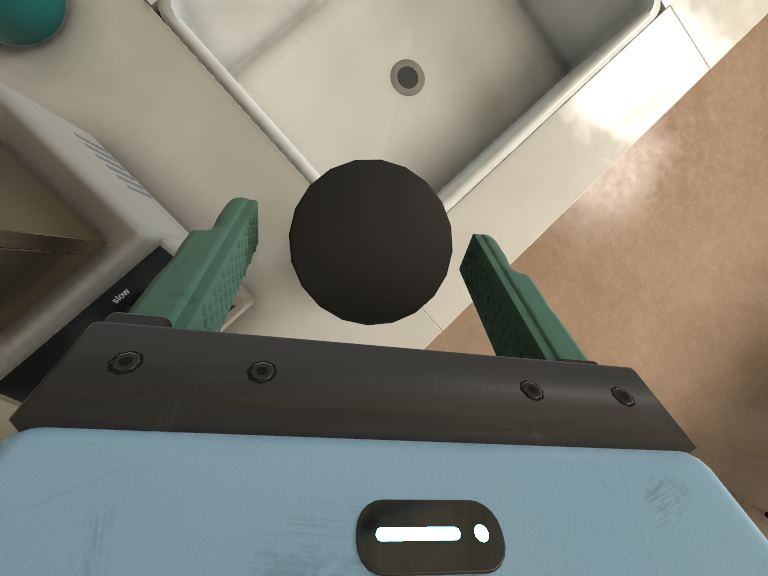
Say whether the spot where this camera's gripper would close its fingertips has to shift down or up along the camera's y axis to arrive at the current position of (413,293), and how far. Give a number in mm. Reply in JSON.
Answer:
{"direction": "down", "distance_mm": 24}

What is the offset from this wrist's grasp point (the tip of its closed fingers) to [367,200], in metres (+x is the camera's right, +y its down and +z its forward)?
(0.001, -0.011, -0.020)

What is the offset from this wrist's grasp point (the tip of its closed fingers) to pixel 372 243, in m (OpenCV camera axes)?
(0.003, 0.005, -0.019)

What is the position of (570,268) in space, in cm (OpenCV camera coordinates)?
(83.0, -8.7, 153.3)

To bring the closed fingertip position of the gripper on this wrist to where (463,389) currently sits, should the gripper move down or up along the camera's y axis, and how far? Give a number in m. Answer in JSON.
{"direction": "down", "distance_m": 0.041}

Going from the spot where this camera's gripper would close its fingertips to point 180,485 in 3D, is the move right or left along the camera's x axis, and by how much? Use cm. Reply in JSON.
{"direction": "left", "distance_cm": 1.8}

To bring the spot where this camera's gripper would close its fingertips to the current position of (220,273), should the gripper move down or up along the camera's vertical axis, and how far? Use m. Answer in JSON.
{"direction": "down", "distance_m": 0.018}

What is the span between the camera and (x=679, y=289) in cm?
164.0

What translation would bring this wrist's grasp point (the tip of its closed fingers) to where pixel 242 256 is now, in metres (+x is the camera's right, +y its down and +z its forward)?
(-0.043, 0.011, -0.030)

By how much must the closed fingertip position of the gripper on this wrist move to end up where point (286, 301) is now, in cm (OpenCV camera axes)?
(-9.9, 3.7, 22.3)

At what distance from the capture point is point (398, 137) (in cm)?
54.4

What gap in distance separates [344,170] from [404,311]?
58 millimetres

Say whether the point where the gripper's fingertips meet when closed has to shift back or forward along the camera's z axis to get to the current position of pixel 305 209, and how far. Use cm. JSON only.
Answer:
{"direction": "back", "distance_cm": 2.4}

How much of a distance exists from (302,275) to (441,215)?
2.31 inches

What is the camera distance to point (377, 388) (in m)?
0.060

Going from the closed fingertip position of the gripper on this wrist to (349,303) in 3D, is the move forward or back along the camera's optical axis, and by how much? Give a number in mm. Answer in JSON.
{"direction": "back", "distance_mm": 20}

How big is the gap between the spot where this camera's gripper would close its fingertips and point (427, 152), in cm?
45.4

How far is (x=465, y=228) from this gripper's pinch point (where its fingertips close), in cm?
28.0

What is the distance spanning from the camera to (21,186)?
0.200 m

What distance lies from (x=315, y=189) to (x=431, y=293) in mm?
59
